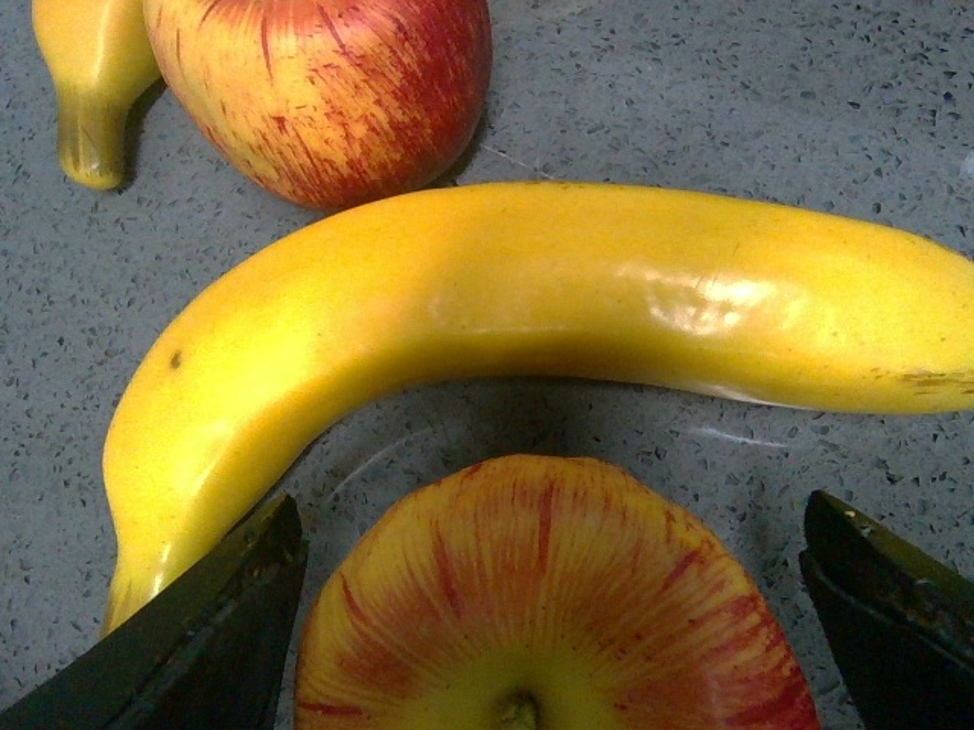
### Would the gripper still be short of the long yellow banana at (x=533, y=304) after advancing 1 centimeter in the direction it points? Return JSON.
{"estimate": true}

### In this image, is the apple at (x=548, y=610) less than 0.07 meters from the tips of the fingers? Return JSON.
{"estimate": true}

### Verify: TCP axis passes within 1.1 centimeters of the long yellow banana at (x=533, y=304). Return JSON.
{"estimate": false}

